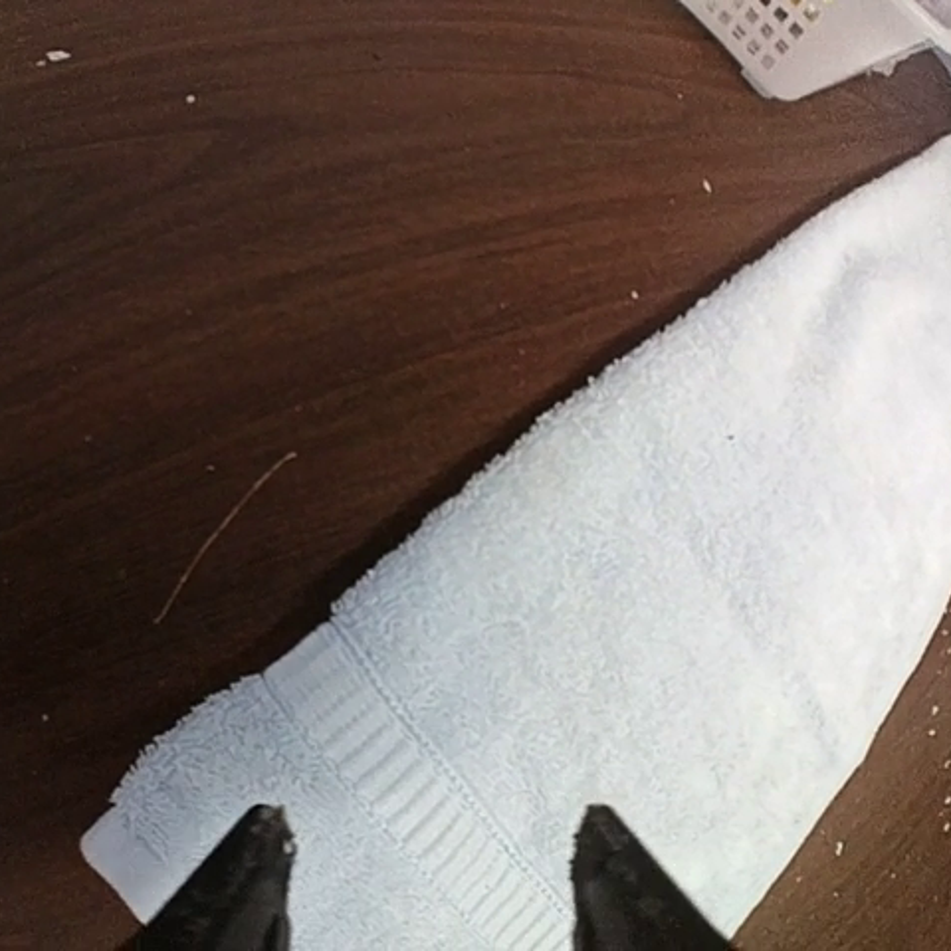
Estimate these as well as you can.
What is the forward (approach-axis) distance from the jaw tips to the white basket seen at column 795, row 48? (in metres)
0.233 m
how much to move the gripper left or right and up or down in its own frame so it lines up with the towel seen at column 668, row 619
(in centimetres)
right by 7.0 cm, down by 2.2 cm
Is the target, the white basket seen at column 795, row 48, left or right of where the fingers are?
right
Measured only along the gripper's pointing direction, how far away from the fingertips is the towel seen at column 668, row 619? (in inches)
3.5 in
